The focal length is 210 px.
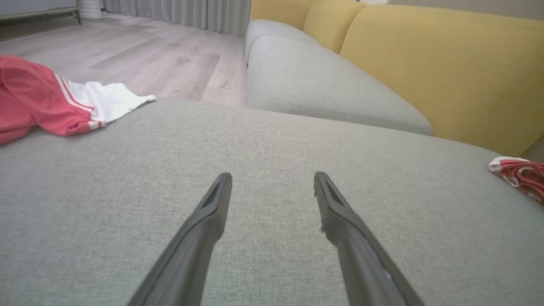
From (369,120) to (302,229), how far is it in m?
0.509

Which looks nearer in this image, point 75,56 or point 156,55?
point 75,56

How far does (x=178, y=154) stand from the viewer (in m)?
0.220

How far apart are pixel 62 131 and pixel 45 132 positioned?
0.022 metres

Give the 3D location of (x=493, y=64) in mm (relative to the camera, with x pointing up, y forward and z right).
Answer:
(271, 537, 613)

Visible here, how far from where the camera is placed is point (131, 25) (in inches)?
94.34

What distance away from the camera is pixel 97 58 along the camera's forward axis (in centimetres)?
138.2

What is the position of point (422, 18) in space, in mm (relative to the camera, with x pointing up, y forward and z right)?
(588, 811, 613)

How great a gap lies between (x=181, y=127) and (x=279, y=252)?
19.8 centimetres

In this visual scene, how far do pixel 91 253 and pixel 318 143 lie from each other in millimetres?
262

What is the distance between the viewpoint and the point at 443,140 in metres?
0.461

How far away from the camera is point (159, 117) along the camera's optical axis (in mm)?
279

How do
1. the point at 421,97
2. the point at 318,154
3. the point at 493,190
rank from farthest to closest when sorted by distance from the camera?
the point at 421,97 → the point at 493,190 → the point at 318,154

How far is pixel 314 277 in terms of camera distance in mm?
149

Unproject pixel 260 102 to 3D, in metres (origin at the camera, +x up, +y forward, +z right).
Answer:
(0.177, 0.618, -0.034)

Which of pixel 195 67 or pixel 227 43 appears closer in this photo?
pixel 195 67

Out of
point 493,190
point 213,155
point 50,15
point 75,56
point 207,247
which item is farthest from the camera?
point 50,15

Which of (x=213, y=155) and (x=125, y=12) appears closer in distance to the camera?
(x=213, y=155)

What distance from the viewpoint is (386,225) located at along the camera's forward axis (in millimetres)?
197

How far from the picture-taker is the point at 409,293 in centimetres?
5.1

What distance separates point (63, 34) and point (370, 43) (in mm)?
2464

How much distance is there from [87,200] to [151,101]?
0.211 metres

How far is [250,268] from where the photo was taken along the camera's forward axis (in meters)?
0.145
